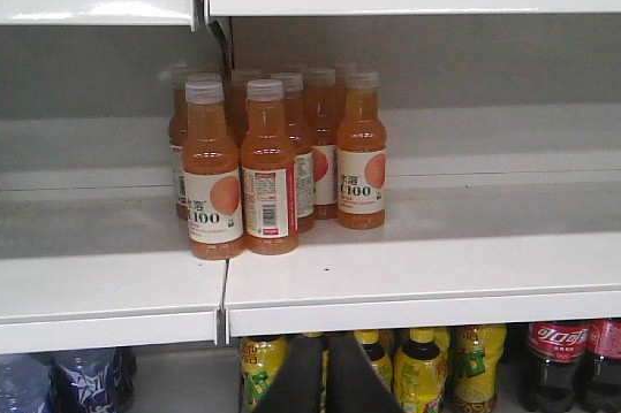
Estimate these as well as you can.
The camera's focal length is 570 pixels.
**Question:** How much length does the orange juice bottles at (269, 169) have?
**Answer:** 19.9 centimetres.

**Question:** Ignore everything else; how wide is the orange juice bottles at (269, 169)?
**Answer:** 5.8 centimetres.

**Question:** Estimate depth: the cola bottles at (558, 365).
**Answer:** 80.0 centimetres.

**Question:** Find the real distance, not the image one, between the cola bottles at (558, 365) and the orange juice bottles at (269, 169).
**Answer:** 49.4 centimetres.

